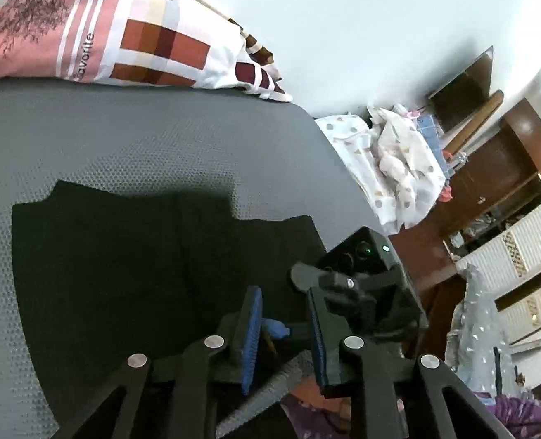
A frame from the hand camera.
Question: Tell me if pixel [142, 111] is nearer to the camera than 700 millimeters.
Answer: Yes.

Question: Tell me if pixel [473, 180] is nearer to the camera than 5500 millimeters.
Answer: Yes.

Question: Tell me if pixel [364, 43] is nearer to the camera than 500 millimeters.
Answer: No.

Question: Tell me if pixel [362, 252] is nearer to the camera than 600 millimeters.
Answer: Yes.

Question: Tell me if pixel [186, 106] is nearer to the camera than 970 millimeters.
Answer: Yes.

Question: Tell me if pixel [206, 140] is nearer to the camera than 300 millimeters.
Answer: No.

